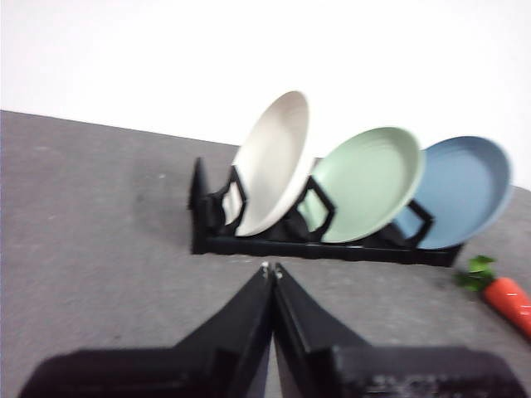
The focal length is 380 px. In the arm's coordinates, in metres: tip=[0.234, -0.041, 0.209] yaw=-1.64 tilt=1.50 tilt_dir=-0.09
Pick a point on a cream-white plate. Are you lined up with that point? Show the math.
Cream-white plate: pixel (275, 162)
Spot straight below the gripper: below the image
Offset right in the image ≈ 0.026 m
Offset up in the image ≈ 0.369 m
Image right, in the arm's axes = (cos(yaw), sin(yaw)) = (cos(-1.64), sin(-1.64)) = (-0.069, -0.998)
Image up, in the arm's axes = (-sin(yaw), cos(yaw)) = (0.998, -0.069)
Move = offset right · image right + offset up · image up = 0.026 · (-0.069, -0.998) + 0.369 · (0.998, -0.069) = (0.366, -0.051) m
New position = tip + move = (0.234, -0.041) + (0.366, -0.051) = (0.600, -0.092) m
Length of the move = √(0.366² + (-0.051)²) = 0.370 m
Lined up (within 0.02 m)? 0.370 ≥ 0.02, so no
